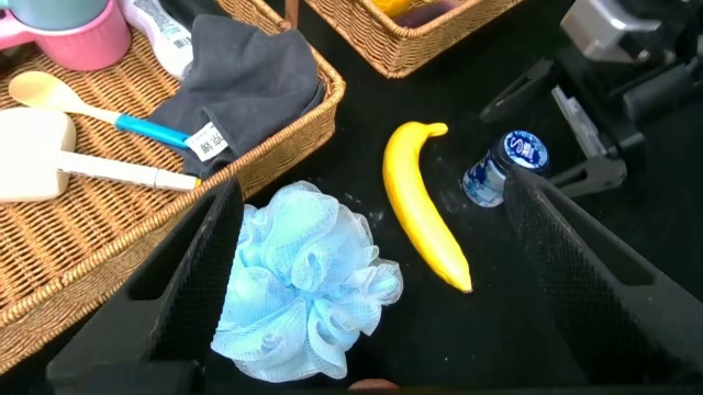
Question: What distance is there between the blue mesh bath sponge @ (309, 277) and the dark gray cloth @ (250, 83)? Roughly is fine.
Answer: 20 cm.

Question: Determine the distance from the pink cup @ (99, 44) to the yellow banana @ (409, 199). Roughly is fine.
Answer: 33 cm.

